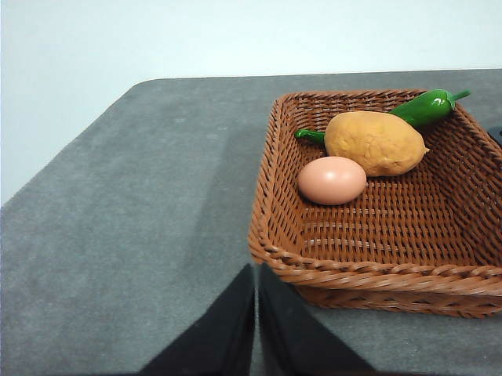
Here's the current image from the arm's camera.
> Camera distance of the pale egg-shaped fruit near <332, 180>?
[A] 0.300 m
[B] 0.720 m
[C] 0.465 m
A
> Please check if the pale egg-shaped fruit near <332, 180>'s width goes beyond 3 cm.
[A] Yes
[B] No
A
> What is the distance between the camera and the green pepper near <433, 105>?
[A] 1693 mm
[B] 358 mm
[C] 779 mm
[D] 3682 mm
B
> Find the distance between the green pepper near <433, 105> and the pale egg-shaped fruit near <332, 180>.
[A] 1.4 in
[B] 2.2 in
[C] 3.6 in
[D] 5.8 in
D
